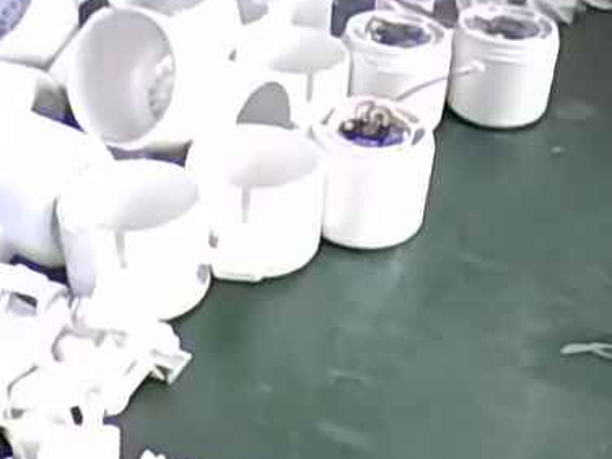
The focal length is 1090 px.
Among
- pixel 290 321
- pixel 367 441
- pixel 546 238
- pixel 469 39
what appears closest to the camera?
pixel 367 441

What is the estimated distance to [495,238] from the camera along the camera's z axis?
0.52 m

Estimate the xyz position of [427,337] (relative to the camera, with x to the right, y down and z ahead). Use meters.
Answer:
(0.051, 0.046, 0.460)

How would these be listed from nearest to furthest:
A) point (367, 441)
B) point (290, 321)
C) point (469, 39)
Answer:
point (367, 441) → point (290, 321) → point (469, 39)

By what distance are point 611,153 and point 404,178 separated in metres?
0.19

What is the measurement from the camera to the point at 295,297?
18.62 inches

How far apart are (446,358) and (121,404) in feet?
0.45

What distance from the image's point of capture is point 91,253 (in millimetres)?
428

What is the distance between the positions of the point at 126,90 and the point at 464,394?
0.687 feet

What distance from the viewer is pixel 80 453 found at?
0.37 m

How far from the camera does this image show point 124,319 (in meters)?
0.42

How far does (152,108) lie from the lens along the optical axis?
515 mm

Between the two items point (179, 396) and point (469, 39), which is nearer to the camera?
point (179, 396)

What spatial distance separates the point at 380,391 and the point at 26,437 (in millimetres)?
138

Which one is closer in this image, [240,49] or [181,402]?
[181,402]

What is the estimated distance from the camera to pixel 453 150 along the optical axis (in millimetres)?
598

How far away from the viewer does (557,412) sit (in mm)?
421

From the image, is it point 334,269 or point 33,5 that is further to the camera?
point 33,5

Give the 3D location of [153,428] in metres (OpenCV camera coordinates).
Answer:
(-0.056, 0.073, 0.398)

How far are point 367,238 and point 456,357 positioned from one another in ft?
0.28

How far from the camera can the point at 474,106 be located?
600 millimetres

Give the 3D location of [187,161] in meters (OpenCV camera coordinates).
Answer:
(-0.050, -0.028, 0.472)
